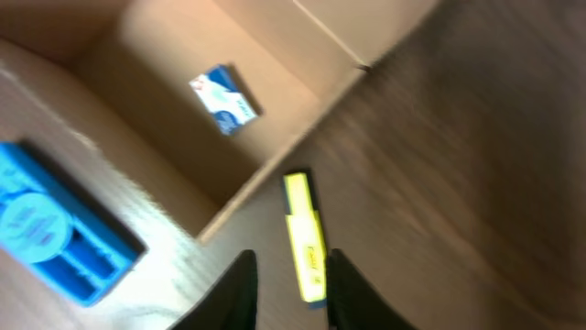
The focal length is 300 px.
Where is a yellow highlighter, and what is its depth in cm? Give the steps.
Position in the image: (304, 224)
Opposite edges: (294, 173), (319, 307)
Apparent span = √((319 - 294)² + (307 - 173)²) = 136 px
Real span ≈ 11.9 cm
Depth = focal length × real span / apparent span = 300 × 11.9 / 136 = 26.2 cm
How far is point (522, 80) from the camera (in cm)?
27.3
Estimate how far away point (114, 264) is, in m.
0.24
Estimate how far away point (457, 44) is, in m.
0.27
